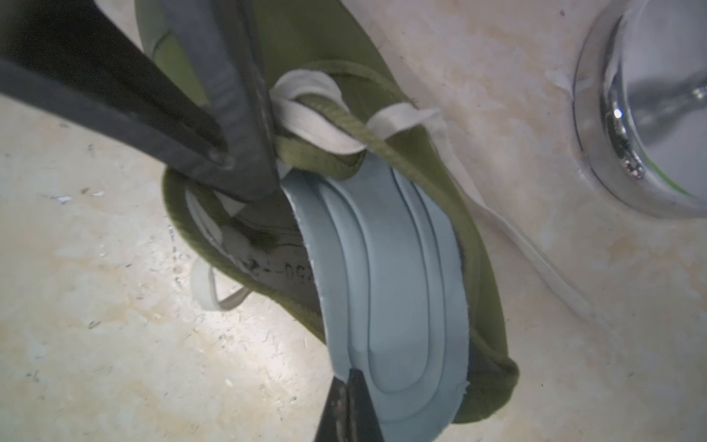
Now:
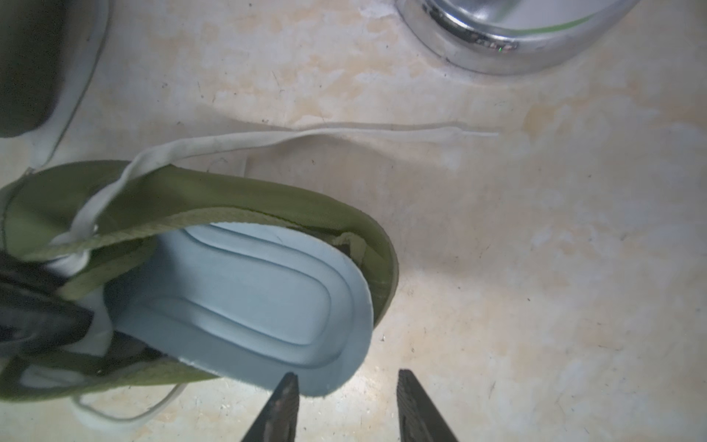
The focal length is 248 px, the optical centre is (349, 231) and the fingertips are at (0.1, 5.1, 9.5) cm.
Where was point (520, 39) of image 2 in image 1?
[647, 171]
